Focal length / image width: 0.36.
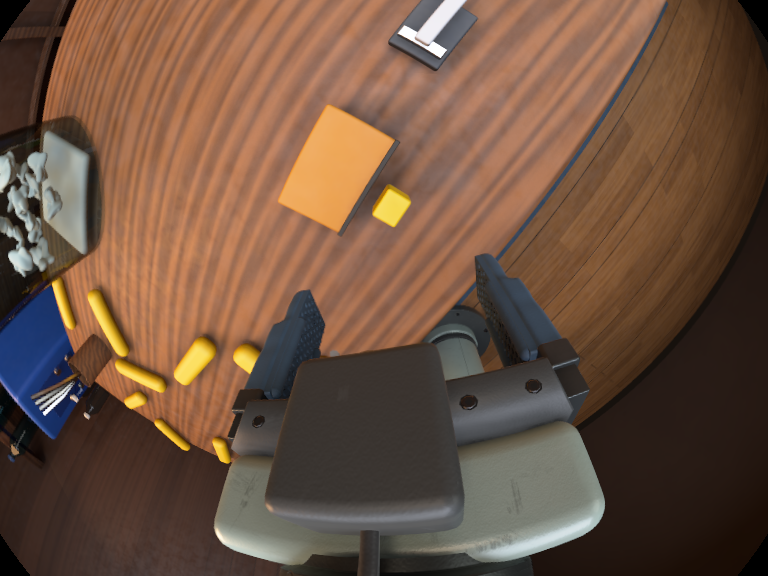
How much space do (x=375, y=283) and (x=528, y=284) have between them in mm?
1163

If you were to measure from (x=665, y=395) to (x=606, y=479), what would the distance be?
1.076 m

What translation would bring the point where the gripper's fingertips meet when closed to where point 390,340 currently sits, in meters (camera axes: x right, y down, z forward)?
(0.005, 0.092, 0.330)

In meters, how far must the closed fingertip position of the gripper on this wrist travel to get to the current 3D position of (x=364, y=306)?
0.293

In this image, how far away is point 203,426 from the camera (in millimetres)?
740

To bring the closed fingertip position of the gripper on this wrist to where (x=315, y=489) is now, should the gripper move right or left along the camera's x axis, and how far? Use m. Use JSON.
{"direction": "left", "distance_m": 0.017}

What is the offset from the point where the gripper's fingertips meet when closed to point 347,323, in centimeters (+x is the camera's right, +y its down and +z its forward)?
(-6.9, 5.8, 30.9)

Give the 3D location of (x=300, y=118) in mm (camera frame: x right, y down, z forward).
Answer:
(-107, -216, 294)

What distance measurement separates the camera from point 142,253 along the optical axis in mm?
389

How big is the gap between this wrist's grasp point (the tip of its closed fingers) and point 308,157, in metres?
0.206

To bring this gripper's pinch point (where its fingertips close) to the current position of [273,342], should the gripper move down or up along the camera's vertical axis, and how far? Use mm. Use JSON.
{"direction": "down", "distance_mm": 23}

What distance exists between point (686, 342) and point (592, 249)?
2.230 m

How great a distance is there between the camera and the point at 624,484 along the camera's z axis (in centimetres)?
149.3

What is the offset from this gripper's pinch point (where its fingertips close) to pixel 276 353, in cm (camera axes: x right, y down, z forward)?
(-5.3, 2.6, -4.6)

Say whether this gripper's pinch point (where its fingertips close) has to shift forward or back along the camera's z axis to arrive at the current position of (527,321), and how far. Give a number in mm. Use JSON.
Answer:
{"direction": "back", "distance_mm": 66}

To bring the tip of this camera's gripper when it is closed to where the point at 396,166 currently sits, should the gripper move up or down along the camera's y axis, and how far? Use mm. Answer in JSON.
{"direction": "up", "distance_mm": 159}

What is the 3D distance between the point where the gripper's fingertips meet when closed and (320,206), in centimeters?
19.4

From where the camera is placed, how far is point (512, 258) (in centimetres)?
122.1

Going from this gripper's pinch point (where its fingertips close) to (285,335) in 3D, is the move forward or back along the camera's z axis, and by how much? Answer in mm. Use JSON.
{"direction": "back", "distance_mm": 35}

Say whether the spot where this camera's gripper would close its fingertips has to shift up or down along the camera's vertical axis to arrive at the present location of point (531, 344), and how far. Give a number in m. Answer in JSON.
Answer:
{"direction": "down", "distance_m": 0.017}
